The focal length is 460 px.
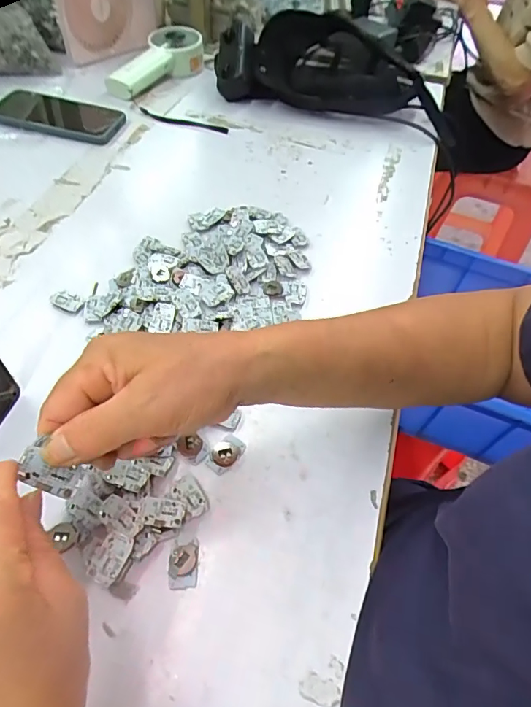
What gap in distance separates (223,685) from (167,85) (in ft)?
2.387

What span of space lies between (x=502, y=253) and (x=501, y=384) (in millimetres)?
1280

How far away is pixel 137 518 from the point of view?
297 millimetres

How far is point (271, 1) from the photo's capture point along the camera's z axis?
0.804 meters

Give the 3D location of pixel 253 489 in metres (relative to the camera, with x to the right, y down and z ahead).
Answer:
(-0.009, 0.096, 0.325)

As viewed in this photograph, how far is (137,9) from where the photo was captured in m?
0.694

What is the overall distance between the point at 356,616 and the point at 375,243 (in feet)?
1.180

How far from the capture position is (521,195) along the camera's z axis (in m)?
1.205

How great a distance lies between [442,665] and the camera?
7.84 inches

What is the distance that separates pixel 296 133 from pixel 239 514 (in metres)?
0.500

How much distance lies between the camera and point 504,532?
0.203 metres

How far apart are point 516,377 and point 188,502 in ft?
0.779

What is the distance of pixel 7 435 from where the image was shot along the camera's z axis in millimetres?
344

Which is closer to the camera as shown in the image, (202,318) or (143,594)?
(143,594)

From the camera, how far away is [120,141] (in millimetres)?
578

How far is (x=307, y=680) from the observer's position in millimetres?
261

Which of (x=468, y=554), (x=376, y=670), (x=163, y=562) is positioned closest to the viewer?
(x=468, y=554)

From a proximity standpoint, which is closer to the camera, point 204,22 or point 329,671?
point 329,671

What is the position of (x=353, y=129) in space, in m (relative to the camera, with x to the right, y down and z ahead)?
(0.121, -0.308, 0.634)

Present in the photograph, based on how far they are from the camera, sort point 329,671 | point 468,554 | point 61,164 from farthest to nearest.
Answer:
1. point 61,164
2. point 329,671
3. point 468,554

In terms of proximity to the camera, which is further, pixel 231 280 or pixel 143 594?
pixel 231 280

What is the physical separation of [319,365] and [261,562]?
5.41 inches

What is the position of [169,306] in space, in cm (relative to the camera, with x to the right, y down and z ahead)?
(-8.2, -4.1, 39.3)
